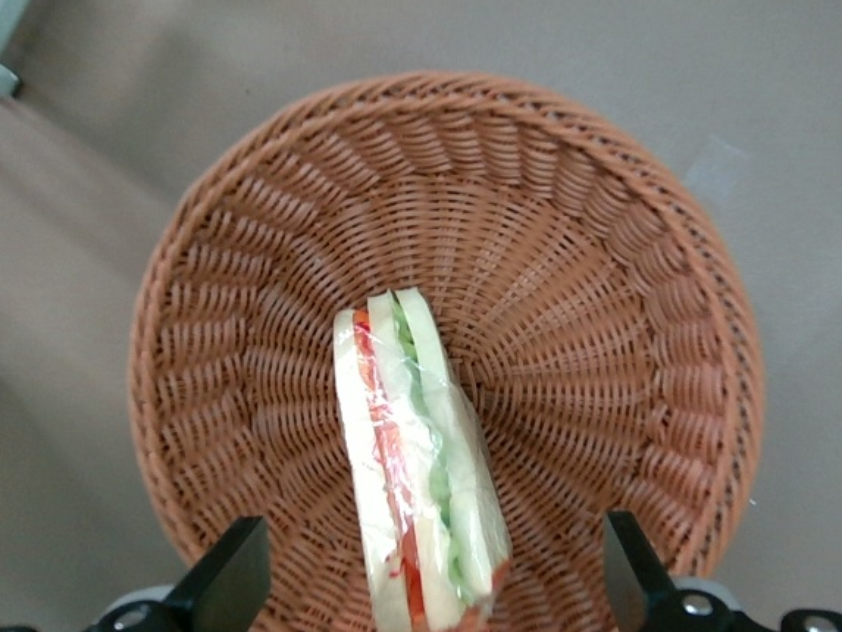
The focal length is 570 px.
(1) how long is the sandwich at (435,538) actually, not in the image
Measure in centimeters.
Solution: 14.5 centimeters
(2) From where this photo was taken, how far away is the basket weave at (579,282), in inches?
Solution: 11.4 inches
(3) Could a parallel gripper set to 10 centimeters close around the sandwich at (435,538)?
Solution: Yes
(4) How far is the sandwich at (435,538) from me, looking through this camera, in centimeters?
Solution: 20.4 centimeters
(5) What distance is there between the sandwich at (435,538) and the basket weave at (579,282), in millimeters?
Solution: 145 millimeters
